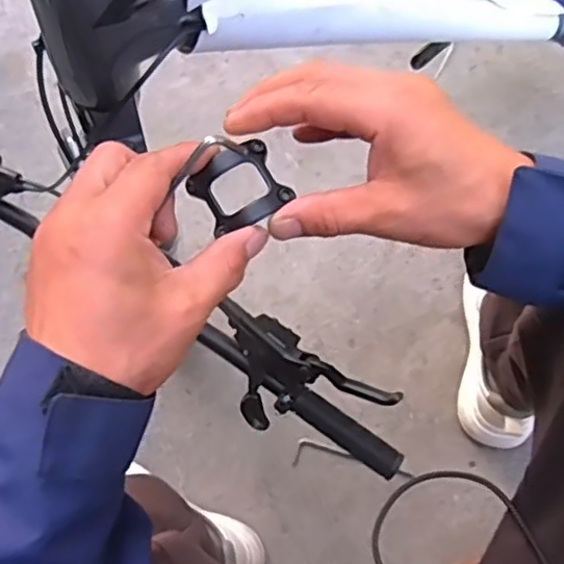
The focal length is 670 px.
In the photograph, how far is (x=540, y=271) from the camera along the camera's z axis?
0.350 m

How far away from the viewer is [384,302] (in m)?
0.978

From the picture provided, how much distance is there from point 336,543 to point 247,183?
503 mm

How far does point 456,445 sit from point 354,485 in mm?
143

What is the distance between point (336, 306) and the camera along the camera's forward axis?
97.6 centimetres

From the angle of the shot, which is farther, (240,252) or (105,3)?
(105,3)

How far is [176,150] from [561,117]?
829 mm

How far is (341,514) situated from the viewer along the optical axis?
87.3cm

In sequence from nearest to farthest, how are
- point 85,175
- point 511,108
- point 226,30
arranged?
point 85,175
point 226,30
point 511,108

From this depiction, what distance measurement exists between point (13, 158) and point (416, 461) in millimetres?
737

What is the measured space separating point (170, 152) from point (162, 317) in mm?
86

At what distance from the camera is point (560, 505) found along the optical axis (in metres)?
0.478

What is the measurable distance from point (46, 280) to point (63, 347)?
33mm

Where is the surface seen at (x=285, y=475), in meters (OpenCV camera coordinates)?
(0.005, 0.251, 0.887)

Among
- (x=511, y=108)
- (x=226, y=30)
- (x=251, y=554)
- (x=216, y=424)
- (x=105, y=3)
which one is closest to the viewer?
(x=105, y=3)

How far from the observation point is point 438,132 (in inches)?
13.14

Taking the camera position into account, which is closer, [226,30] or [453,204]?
[453,204]

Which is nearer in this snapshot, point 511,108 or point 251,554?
point 251,554

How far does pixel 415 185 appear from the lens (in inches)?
13.34

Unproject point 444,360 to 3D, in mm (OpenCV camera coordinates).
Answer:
(221, 106, 918)

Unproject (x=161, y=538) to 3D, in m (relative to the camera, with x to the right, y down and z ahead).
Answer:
(-0.082, 0.175, 0.465)

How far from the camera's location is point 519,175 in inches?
12.84

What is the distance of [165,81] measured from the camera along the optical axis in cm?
100.7
